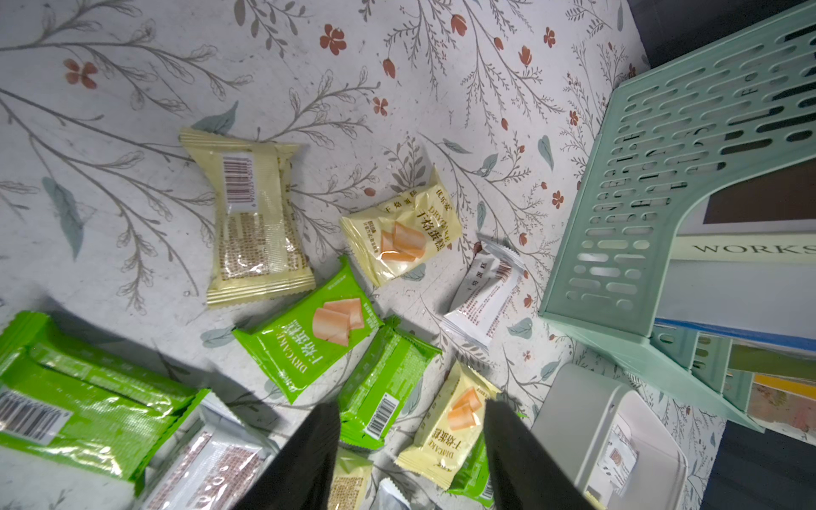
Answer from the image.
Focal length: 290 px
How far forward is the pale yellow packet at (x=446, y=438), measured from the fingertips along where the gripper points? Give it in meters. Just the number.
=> 0.072
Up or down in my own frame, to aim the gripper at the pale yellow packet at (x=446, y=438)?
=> down
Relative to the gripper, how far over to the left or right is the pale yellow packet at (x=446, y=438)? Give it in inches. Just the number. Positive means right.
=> 1.2
